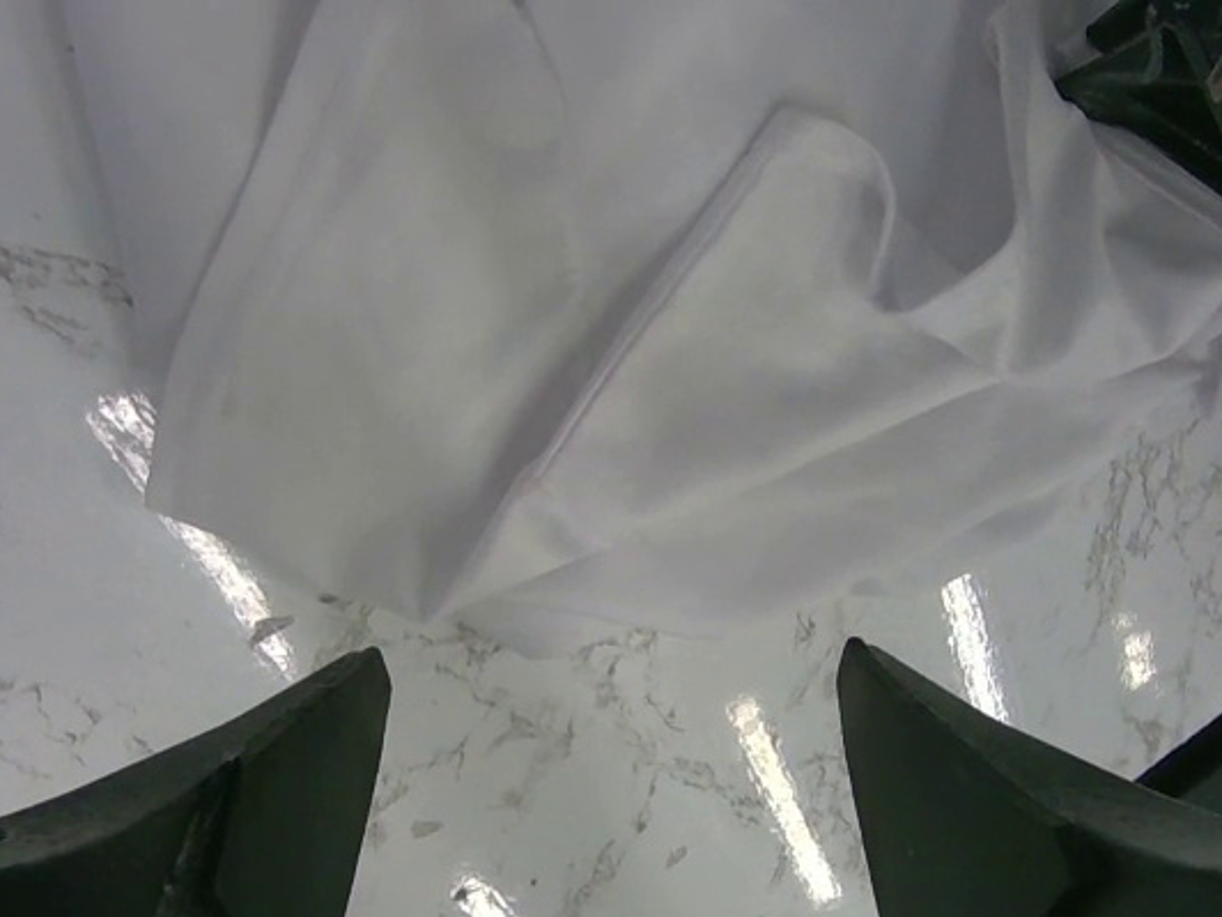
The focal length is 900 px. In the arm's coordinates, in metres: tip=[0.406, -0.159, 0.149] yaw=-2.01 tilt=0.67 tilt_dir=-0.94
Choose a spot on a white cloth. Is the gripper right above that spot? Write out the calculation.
White cloth: at (678, 316)
Going straight down, the gripper lands at: (462, 501)
Error right in the image ≈ 0.067 m
Error up in the image ≈ 0.050 m
Image right, in the arm's axes = (cos(yaw), sin(yaw)) = (cos(-2.01), sin(-2.01)) = (-0.425, -0.905)
Image up, in the arm's axes = (-sin(yaw), cos(yaw)) = (0.905, -0.425)
Move = error right * image right + error up * image up = 0.067 * (-0.425, -0.905) + 0.050 * (0.905, -0.425) = (0.017, -0.082) m
Target = tip + move = (0.406, -0.159) + (0.017, -0.082) = (0.423, -0.241) m
Length of the move = sqrt(0.017^2 + (-0.082)^2) = 0.084 m
Lined up (within 0.02 m)? 0.084 >= 0.02, so no
